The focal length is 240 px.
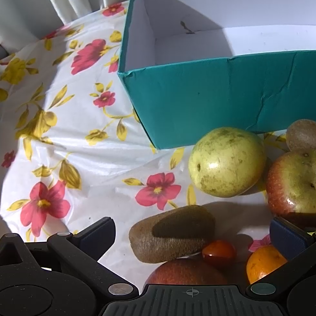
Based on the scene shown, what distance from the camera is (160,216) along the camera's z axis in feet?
0.630

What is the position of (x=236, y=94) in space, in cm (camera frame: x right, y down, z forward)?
(6.0, -5.0, 17.8)

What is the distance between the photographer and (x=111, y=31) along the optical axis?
0.404 metres

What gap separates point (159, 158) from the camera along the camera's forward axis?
24.9cm

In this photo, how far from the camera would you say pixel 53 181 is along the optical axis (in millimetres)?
271

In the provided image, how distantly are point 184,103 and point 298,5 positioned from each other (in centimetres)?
28.0

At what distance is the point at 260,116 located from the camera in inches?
7.98

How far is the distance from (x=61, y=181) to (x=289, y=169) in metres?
0.237

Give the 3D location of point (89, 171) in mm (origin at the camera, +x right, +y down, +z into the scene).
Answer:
(-78, 15, 266)

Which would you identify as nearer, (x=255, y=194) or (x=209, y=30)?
(x=255, y=194)

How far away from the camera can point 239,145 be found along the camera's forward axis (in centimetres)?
17.2

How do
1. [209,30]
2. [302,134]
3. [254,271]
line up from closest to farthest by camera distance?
[254,271] < [302,134] < [209,30]

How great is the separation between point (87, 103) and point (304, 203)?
0.289 m

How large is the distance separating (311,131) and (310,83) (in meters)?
0.044

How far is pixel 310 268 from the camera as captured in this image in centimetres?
6.2

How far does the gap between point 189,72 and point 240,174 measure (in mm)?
83

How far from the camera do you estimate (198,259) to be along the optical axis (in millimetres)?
178

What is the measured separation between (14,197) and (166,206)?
21.2 centimetres

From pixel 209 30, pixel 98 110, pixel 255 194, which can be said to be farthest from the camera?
pixel 209 30

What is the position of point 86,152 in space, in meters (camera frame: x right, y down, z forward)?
(-0.085, -0.006, 0.280)

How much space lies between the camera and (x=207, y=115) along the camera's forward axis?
0.203 meters

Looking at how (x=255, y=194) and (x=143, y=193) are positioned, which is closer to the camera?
(x=255, y=194)

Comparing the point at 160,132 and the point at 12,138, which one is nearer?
the point at 160,132
